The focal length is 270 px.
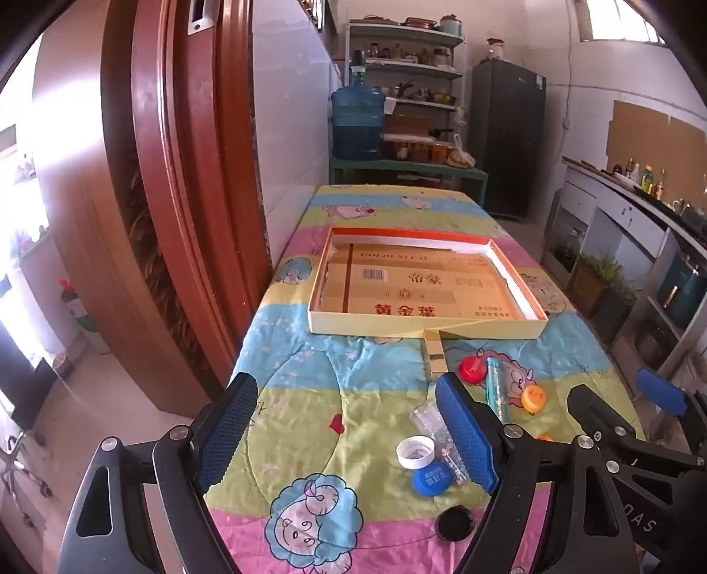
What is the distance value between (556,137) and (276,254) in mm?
2616

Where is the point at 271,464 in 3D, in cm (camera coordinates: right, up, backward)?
(-6.3, -13.4, -19.0)

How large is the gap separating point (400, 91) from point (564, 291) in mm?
1982

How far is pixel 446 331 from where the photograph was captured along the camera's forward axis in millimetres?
296

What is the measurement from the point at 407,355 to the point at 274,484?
0.608ft

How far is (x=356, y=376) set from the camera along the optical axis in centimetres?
26.4

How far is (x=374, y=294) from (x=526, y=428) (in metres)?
0.250

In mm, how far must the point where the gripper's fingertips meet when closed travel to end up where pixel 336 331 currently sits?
175

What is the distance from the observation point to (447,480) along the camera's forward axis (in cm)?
17.1

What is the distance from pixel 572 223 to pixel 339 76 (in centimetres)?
173.9

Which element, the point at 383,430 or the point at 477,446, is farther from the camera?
the point at 383,430

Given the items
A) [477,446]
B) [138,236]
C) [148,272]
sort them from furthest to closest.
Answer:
[148,272] > [138,236] > [477,446]

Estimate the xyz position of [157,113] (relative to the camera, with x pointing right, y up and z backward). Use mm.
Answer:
(-226, 224, -203)

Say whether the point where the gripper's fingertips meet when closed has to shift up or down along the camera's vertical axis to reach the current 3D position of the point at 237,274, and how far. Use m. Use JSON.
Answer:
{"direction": "up", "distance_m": 0.074}

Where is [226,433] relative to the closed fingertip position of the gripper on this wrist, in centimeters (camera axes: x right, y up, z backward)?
(-4.1, -1.0, 5.3)

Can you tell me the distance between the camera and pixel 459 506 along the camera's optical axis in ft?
0.496

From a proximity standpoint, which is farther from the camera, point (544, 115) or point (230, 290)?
point (544, 115)

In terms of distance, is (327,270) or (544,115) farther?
(544,115)

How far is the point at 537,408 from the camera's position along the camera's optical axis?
214 mm

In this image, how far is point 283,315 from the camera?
13.13 inches

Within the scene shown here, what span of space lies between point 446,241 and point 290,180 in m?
0.346

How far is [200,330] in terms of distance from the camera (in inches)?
17.05

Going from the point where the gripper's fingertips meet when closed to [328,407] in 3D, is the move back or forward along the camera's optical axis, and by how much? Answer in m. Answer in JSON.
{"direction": "forward", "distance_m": 0.107}

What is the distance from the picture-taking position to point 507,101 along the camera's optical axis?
58.20 inches

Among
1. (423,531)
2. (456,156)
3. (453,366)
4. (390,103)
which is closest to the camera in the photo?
(423,531)

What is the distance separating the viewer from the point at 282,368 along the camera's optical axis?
27.2 centimetres

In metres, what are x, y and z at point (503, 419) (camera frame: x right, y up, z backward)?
(0.144, -0.110, -0.208)
